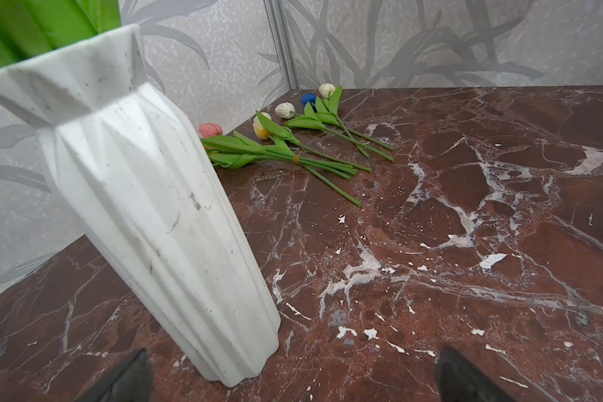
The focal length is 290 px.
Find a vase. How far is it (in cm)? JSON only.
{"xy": [131, 174], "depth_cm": 14.2}
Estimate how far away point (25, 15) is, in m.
0.111
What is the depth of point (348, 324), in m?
0.258
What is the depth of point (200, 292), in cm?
18.4
